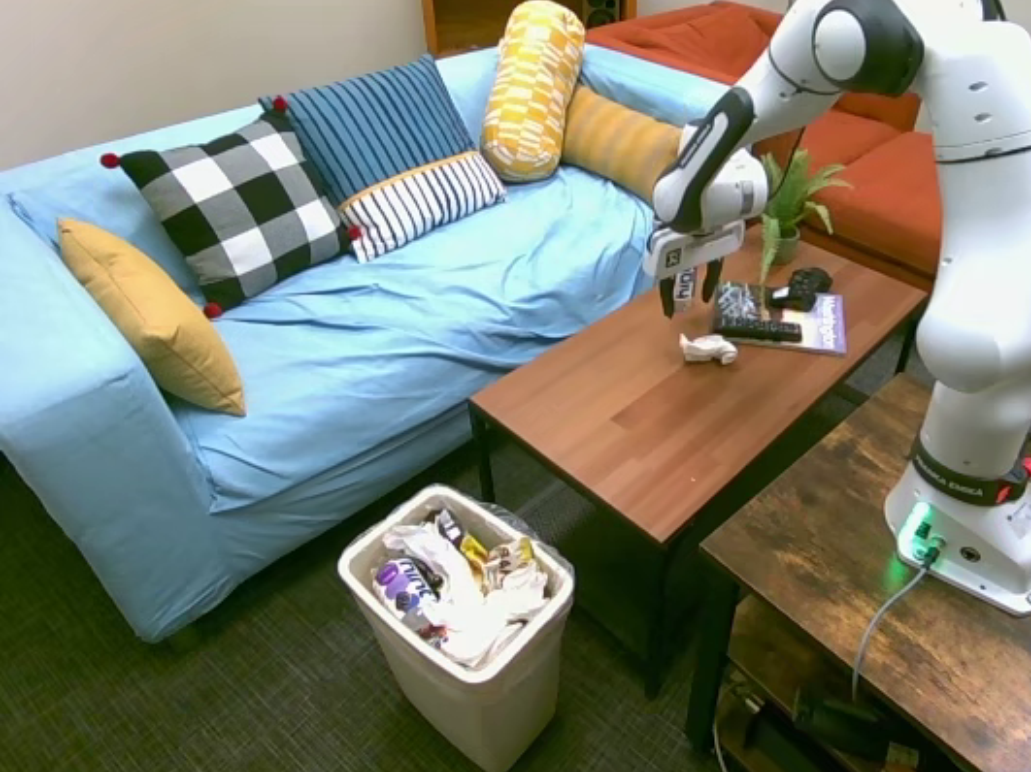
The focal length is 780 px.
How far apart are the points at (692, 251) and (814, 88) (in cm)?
42.2
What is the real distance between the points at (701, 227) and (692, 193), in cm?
7.5
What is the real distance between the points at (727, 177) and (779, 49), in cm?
23.6
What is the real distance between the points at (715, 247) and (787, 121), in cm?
38.4
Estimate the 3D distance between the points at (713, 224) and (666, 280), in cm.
19.5
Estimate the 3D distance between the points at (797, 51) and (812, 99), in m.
0.066
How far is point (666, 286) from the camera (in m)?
1.314
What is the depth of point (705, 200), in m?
1.091
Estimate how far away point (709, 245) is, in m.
1.310
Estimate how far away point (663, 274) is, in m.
1.273
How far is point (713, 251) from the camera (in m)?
1.324
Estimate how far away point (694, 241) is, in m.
1.285
